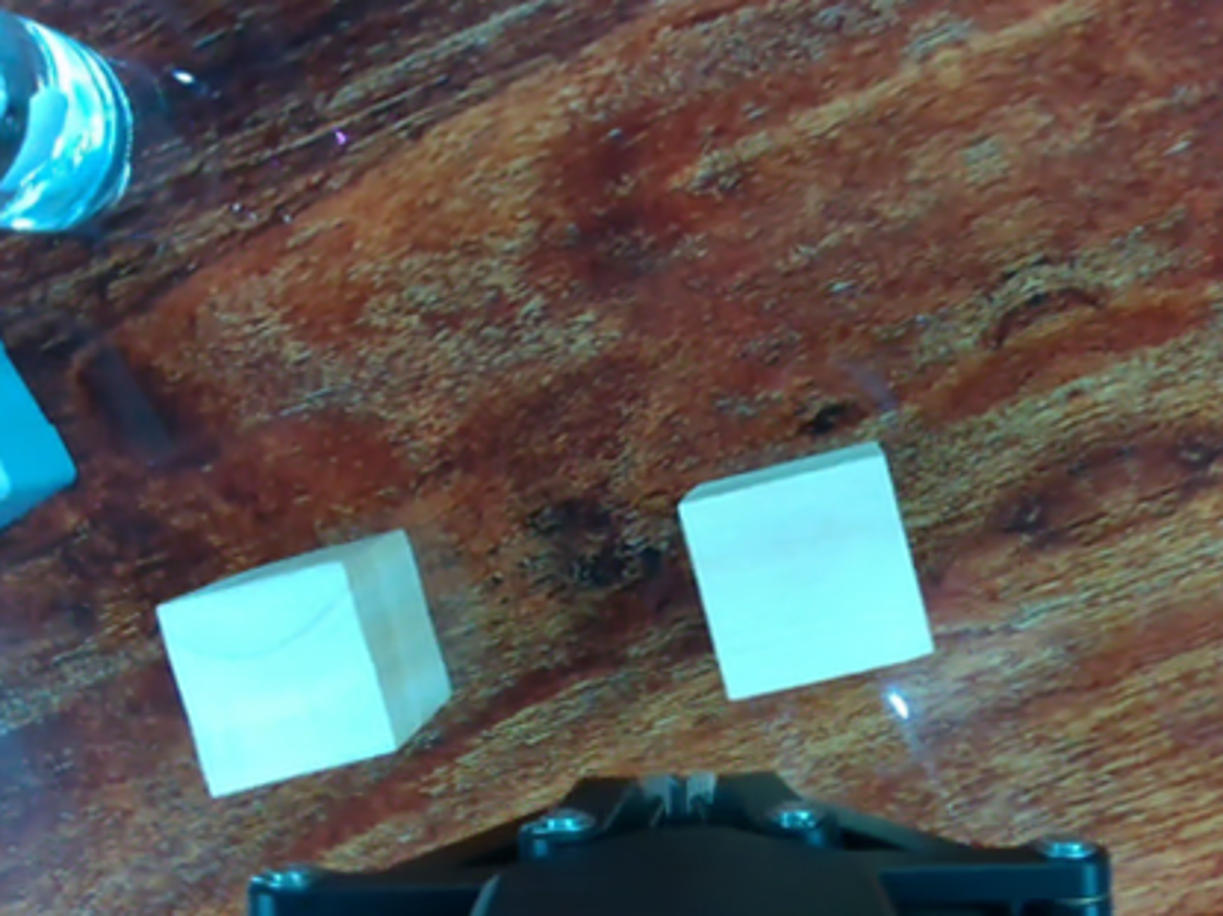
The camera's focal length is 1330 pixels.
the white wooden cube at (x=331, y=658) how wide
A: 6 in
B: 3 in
B: 3 in
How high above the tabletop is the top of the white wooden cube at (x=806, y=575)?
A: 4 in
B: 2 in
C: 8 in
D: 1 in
B: 2 in
